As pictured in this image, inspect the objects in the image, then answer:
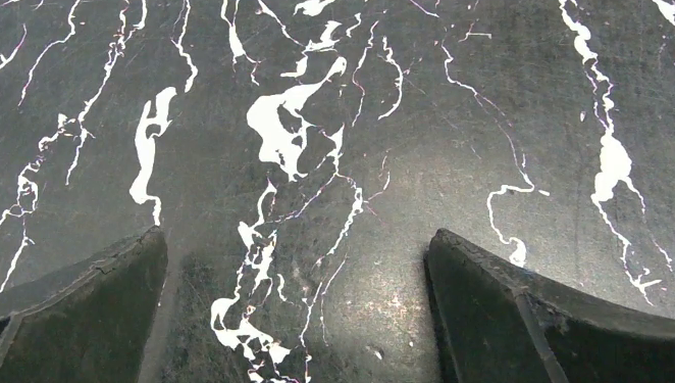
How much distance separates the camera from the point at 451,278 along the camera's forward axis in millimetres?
132

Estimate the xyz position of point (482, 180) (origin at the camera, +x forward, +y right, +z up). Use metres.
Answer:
(0.166, 0.053, 0.004)

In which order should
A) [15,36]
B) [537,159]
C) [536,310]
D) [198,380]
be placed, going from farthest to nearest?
[15,36]
[537,159]
[198,380]
[536,310]

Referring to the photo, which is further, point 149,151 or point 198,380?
point 149,151

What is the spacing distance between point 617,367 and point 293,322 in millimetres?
103

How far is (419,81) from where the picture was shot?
18.2 cm

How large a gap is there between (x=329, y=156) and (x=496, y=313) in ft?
0.291

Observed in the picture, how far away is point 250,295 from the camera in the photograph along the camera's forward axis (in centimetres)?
15.3

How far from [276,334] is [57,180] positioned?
0.356 feet

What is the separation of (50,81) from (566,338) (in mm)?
212

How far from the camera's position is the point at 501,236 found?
15.9 cm

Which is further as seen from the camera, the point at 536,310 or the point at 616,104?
the point at 616,104

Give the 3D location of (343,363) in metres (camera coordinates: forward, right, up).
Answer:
(0.145, 0.002, -0.056)

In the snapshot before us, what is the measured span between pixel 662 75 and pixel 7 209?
0.869 ft

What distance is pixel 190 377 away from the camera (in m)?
0.143

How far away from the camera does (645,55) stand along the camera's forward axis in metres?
0.185

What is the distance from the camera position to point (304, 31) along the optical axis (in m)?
0.192

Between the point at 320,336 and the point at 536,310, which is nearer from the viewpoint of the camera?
the point at 536,310

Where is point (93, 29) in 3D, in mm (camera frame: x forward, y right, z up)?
(195, -114, 76)

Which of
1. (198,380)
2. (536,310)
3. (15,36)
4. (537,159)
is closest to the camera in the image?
(536,310)

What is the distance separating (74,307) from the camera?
86 mm

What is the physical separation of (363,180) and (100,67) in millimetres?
128

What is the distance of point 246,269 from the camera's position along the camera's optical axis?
0.156 meters
